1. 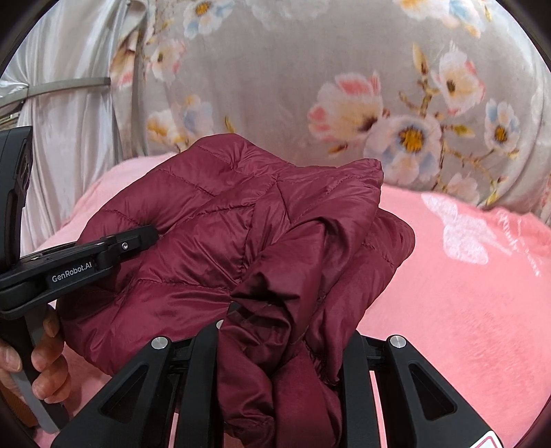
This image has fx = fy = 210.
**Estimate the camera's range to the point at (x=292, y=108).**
From the lens, the point at (x=292, y=108) is about 17.3 inches away.

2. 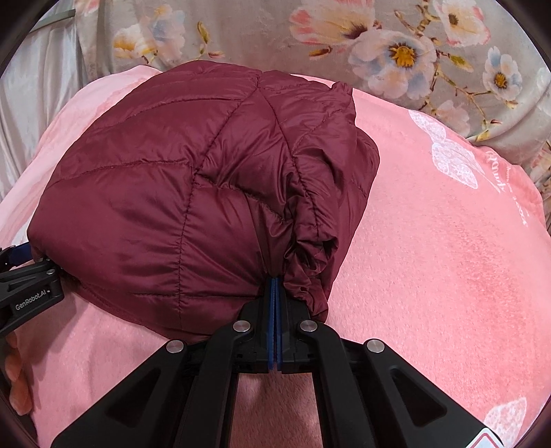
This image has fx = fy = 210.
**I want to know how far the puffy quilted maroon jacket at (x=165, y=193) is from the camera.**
Looking through the camera, the puffy quilted maroon jacket at (x=165, y=193) is about 3.3 inches away.

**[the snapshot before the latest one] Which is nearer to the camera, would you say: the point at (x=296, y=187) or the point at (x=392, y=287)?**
Comparing how far the point at (x=296, y=187) and the point at (x=392, y=287) are from the camera, the nearer is the point at (x=296, y=187).

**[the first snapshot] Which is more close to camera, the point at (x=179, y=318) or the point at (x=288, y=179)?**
Depth-wise, of the point at (x=179, y=318) and the point at (x=288, y=179), the nearer is the point at (x=179, y=318).

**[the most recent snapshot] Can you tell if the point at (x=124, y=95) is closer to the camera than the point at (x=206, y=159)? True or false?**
False

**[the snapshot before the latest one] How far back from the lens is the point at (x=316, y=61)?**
In camera coordinates, the point at (x=316, y=61) has a depth of 13.7 inches.

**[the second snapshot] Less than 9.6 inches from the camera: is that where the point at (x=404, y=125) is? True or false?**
False

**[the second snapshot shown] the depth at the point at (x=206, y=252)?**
Along the camera's viewing axis, the point at (x=206, y=252) is 3.5 inches out.

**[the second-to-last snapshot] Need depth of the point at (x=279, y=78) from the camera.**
The z-distance from the camera to the point at (x=279, y=78) is 15.6 inches.

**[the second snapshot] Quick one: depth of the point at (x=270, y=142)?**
The point at (x=270, y=142) sits 3.8 inches from the camera.

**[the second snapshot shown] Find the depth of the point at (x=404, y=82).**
The camera depth at the point at (x=404, y=82) is 13.7 inches.

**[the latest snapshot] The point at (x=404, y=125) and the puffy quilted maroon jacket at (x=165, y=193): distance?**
The real-world distance between the point at (x=404, y=125) and the puffy quilted maroon jacket at (x=165, y=193) is approximately 16.7 inches.

